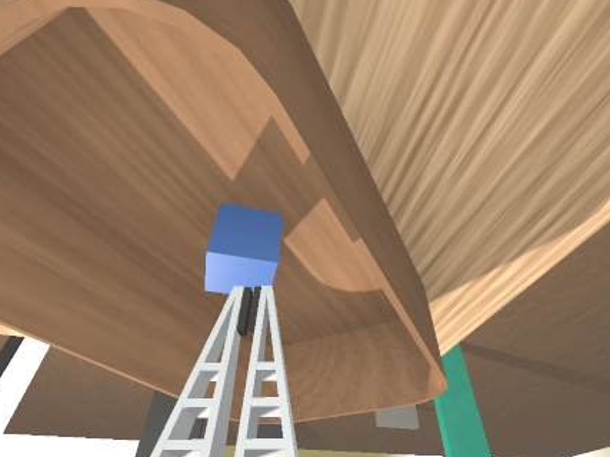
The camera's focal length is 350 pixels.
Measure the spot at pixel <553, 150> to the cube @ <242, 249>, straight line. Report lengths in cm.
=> 13.1 cm
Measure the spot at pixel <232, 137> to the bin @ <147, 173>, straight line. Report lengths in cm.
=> 4.1 cm
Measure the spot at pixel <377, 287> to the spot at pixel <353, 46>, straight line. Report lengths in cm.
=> 13.3 cm
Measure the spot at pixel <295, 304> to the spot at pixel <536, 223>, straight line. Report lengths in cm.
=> 14.0 cm
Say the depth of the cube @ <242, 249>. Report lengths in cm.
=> 14.3 cm
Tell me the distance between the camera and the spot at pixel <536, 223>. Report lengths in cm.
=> 16.5 cm
